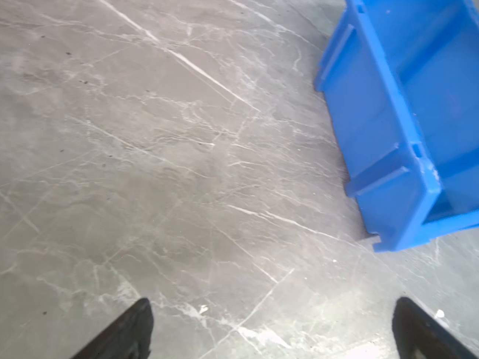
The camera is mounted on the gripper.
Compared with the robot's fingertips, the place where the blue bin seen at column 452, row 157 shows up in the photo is higher.
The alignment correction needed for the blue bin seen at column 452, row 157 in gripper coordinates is 22.2 centimetres to the right and 3.6 centimetres down.
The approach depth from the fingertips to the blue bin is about 21.7 centimetres.
